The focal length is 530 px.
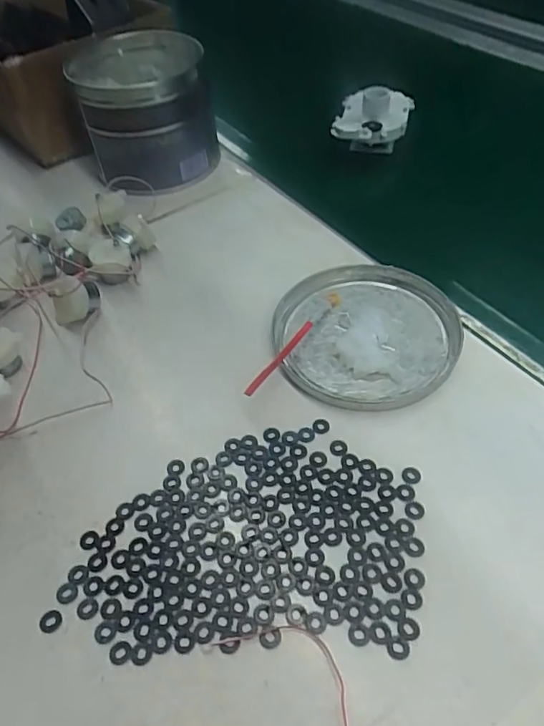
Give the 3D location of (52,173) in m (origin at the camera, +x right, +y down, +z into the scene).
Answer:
(-0.222, -0.192, 0.542)

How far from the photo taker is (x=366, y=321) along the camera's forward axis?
39.2 cm

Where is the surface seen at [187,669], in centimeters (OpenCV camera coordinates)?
(-4.0, 14.6, 25.5)

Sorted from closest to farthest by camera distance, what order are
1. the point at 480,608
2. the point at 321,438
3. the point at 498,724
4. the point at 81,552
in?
the point at 498,724, the point at 480,608, the point at 81,552, the point at 321,438

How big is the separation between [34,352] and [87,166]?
23.9 cm

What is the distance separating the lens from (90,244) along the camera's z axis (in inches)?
16.82

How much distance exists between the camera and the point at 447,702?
24.2cm

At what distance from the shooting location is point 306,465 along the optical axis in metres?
0.321

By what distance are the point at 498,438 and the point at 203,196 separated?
344mm

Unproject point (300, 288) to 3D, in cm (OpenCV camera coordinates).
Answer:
(2.2, -5.7, 41.4)

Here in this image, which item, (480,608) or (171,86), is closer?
(480,608)

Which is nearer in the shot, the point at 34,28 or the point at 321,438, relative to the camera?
the point at 321,438

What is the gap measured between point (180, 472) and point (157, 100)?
1.076 feet

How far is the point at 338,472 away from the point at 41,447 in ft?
0.618

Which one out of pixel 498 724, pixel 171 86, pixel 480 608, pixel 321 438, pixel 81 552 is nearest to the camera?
pixel 498 724

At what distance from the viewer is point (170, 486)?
1.040 feet

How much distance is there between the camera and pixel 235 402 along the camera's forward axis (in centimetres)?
35.3

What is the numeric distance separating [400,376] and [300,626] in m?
0.172

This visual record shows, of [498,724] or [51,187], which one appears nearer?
[498,724]

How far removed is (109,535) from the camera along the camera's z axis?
29.9 centimetres

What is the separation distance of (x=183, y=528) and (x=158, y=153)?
0.344 metres

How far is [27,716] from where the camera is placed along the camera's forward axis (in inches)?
9.61

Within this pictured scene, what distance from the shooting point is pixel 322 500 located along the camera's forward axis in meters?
0.306
